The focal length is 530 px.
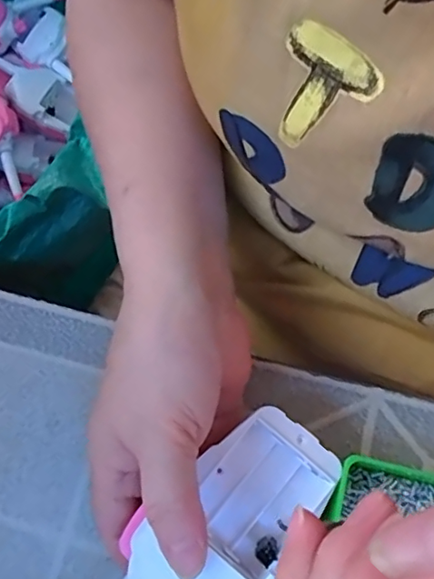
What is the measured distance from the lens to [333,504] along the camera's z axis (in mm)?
234

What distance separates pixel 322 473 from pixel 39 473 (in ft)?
0.484

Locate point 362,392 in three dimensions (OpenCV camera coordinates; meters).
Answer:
(0.078, 0.056, 0.288)

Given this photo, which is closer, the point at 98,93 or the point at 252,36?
the point at 252,36

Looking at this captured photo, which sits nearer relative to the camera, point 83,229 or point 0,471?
point 0,471

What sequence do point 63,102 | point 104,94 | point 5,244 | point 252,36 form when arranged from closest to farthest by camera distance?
point 252,36
point 104,94
point 5,244
point 63,102

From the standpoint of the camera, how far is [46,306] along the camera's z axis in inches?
11.84

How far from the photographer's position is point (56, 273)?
0.456 m

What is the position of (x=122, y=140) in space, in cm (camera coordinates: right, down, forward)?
(-5.0, -7.7, 28.4)

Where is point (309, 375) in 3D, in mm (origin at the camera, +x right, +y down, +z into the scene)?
(50, 48, 291)

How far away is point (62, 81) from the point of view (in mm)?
623

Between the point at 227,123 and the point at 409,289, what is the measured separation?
0.118 meters

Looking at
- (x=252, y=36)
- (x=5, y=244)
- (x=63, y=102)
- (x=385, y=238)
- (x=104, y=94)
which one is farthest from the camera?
(x=63, y=102)

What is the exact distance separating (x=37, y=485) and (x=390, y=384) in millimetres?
209

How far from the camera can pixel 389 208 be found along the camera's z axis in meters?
0.219

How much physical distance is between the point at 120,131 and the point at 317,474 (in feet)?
0.656

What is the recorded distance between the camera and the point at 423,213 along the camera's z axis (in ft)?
0.695

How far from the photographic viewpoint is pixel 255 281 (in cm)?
32.7

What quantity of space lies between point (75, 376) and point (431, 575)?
0.224 meters

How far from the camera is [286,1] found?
0.193 m

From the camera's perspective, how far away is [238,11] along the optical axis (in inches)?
8.22

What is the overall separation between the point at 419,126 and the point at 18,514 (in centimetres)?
25.5

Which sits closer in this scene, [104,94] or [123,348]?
[123,348]
